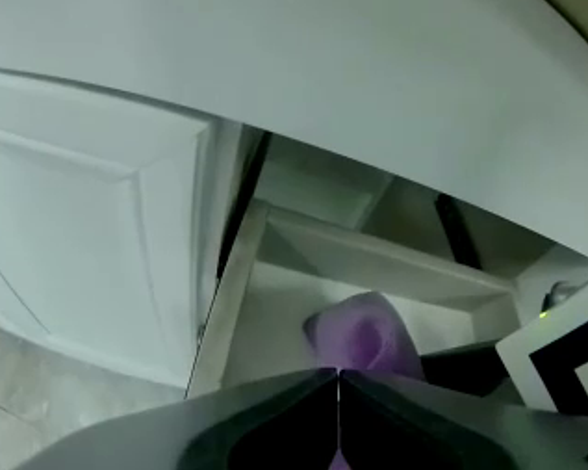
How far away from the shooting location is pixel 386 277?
21.6cm

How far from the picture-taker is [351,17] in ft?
0.237

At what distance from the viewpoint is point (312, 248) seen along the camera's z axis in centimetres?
20.0

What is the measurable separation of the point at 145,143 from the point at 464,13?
0.129 meters

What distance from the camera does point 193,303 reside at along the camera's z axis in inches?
8.15

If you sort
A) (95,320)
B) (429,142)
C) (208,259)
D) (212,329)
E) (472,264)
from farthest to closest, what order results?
(472,264)
(95,320)
(208,259)
(212,329)
(429,142)

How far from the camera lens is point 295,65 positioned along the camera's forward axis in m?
0.086

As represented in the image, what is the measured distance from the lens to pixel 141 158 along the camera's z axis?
118 mm

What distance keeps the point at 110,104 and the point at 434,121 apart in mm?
129

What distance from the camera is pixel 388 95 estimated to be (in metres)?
0.089

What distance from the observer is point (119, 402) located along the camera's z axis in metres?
0.514

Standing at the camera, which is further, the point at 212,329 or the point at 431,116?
the point at 212,329

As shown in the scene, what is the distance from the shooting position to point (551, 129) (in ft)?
0.274

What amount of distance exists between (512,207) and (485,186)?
2.5cm

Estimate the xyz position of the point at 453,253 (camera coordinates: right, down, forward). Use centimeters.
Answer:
(20.7, 2.5, 32.9)

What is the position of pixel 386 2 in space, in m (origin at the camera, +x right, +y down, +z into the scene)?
(0.026, -0.071, 0.067)

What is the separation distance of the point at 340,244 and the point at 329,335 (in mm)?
62

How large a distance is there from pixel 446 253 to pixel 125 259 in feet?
1.184

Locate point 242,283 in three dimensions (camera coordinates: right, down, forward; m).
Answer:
(-0.028, 0.026, 0.150)

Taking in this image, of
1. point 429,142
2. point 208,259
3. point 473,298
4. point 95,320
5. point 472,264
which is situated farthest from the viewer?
point 472,264

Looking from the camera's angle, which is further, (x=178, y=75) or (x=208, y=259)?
(x=208, y=259)

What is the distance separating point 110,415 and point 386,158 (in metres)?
0.709

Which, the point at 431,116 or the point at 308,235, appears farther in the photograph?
the point at 308,235
